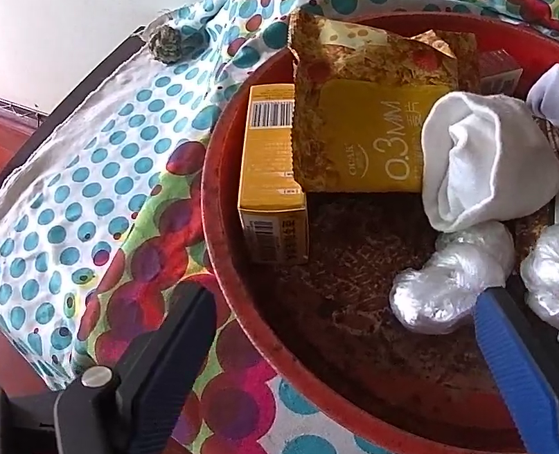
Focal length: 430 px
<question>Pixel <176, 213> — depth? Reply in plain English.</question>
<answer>About 25.1cm from the camera.</answer>
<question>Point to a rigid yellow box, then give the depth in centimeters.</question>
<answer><271, 173>, 19.4cm</answer>
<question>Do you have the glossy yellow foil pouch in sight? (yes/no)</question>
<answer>Yes.</answer>
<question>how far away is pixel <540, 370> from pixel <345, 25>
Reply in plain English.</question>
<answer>Looks like 20.5cm.</answer>
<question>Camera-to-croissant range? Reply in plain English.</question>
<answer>I can't spot any croissant.</answer>
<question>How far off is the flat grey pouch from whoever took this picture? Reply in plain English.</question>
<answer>I don't see the flat grey pouch anywhere in the frame.</answer>
